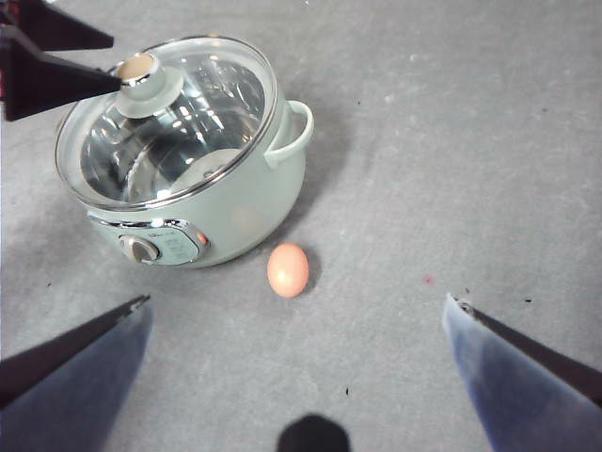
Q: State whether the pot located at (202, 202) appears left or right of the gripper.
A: Left.
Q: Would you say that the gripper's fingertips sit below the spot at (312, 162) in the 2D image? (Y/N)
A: Y.
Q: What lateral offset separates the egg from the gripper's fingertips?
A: Left by 20 mm.
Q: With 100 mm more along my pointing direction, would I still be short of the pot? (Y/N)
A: Y.
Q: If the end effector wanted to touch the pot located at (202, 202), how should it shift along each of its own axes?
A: Left by 95 mm, then down by 48 mm, then forward by 250 mm.
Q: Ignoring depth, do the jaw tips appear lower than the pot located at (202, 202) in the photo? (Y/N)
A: Y.
